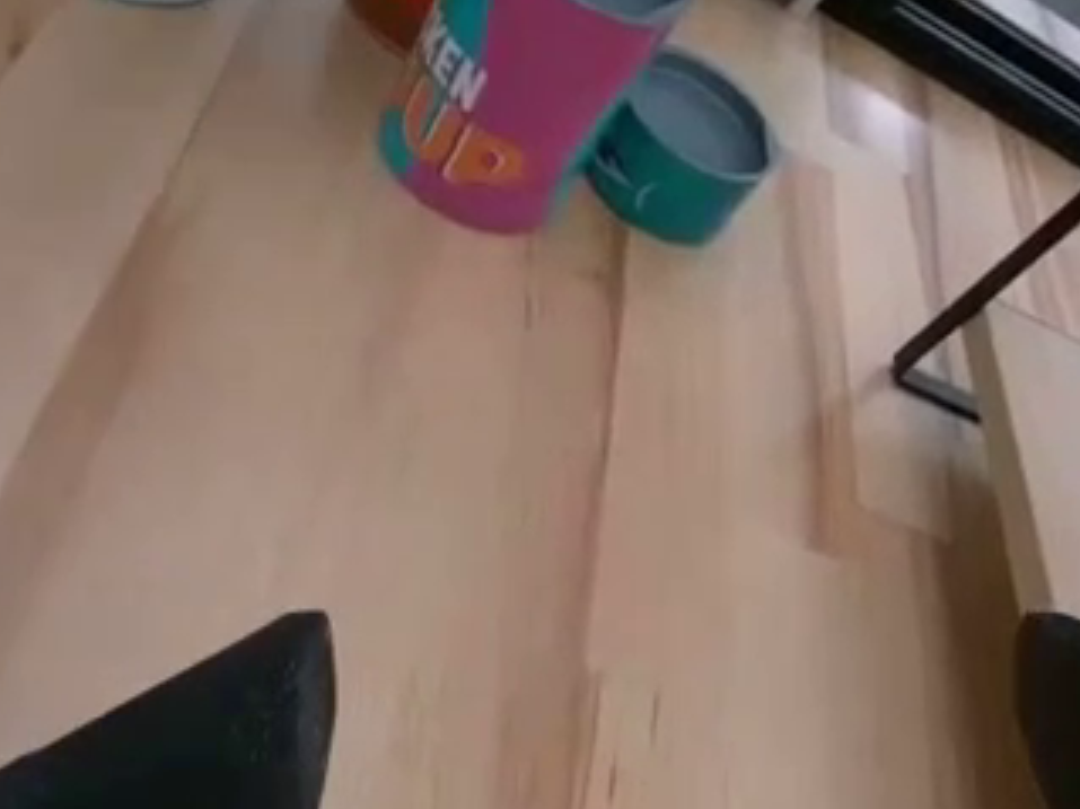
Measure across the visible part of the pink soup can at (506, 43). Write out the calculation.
Physical size ≈ 6.1 cm
Opposite edges: (432, 9), (629, 100)
Size in the image = √((629 - 432)² + (100 - 9)²) = 217 px
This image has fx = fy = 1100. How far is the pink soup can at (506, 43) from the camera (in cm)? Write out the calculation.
Depth = focal length · physical size / size in the image = 1100 · 6.1 / 217 = 30.9 cm
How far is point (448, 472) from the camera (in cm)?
29.1
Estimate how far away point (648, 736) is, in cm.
27.8
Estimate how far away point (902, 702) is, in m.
0.33
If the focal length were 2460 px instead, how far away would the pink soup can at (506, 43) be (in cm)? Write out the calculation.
Depth = focal length · physical size / size in the image = 2460 · 6.1 / 217 = 69.2 cm
